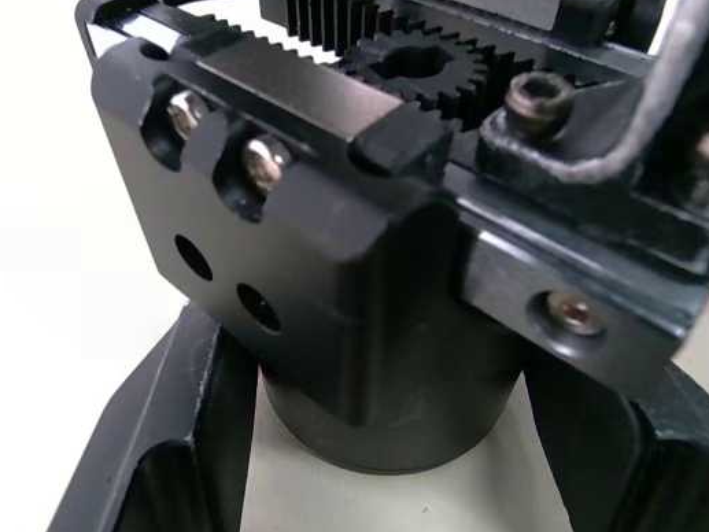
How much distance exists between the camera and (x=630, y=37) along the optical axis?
0.068 metres

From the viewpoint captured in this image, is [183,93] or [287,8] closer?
[183,93]

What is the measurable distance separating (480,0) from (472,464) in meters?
0.072

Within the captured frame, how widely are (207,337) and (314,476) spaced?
0.035 meters

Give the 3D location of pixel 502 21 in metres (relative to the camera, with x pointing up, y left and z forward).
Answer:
(0.032, -0.019, 0.069)

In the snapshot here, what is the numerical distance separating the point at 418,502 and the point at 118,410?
5.0 centimetres

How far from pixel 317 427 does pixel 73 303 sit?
2.38 inches

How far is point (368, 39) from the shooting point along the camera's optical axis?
0.067m

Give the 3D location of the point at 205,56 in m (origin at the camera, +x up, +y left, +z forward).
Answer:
(0.024, 0.017, 0.060)

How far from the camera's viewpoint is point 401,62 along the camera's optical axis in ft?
0.220

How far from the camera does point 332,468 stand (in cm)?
9.0

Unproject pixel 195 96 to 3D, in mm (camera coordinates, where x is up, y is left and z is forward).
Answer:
(17, 16, 53)

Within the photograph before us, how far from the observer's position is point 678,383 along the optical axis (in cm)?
6.5

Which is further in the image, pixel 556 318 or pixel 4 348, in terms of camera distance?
pixel 4 348

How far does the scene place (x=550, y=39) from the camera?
0.066m

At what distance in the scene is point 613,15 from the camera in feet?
0.210

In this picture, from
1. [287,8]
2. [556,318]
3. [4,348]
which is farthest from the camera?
[4,348]

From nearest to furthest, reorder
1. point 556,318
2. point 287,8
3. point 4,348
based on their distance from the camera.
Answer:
point 556,318
point 287,8
point 4,348

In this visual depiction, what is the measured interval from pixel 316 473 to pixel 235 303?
45 mm

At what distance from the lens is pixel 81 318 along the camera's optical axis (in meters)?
0.103

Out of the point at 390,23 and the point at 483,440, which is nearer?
the point at 390,23

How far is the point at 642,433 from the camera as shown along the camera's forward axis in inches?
2.42

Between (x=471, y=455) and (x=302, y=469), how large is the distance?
0.029 m
